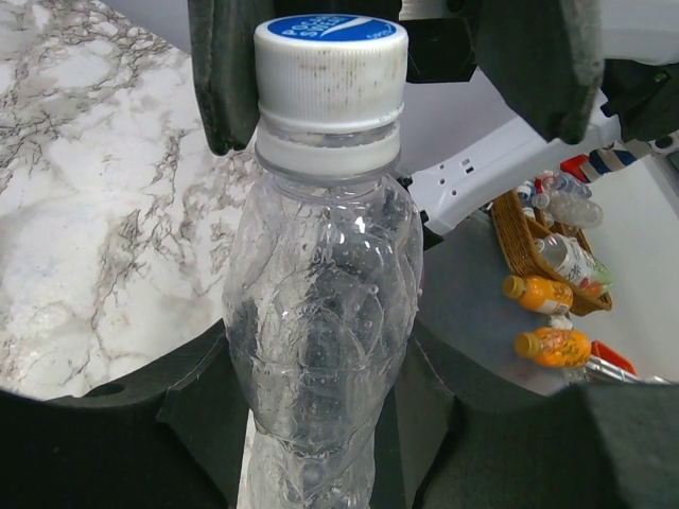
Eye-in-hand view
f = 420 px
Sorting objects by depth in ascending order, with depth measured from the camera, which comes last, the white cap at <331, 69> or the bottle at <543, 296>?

The bottle.

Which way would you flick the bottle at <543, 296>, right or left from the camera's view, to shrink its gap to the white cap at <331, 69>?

Left.

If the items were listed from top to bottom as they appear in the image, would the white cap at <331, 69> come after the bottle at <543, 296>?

No.

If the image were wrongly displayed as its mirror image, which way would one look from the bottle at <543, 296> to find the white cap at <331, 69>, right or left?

Right.

